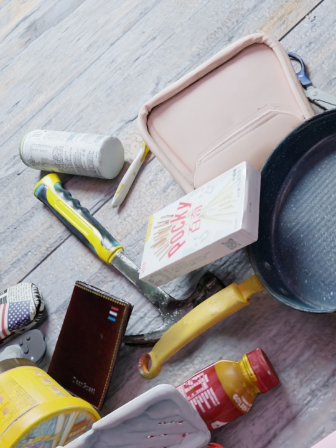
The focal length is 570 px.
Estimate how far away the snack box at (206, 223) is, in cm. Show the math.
Edge pixels: (140, 261), (260, 193)
True size across the view ≈ 14.4 cm
Size in the image = sqrt((260 - 140)^2 + (261 - 193)^2) = 138 px
Distance = focal length * true size / size in the image = 570 * 14.4 / 138 = 59.5 cm
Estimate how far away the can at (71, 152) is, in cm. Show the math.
Edge pixels: (19, 145), (124, 159)
True size across the view ≈ 14.6 cm
Size in the image = sqrt((124 - 19)^2 + (159 - 145)^2) = 106 px
Distance = focal length * true size / size in the image = 570 * 14.6 / 106 = 78.5 cm
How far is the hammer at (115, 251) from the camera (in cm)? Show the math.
Edge pixels: (34, 187), (208, 297)
True size across the view ≈ 25.6 cm
Size in the image = sqrt((208 - 34)^2 + (297 - 187)^2) = 206 px
Distance = focal length * true size / size in the image = 570 * 25.6 / 206 = 70.8 cm
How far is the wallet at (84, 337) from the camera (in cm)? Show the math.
Edge pixels: (106, 292), (73, 394)
True size across the view ≈ 12.1 cm
Size in the image = sqrt((106 - 73)^2 + (394 - 292)^2) = 107 px
Distance = focal length * true size / size in the image = 570 * 12.1 / 107 = 64.5 cm
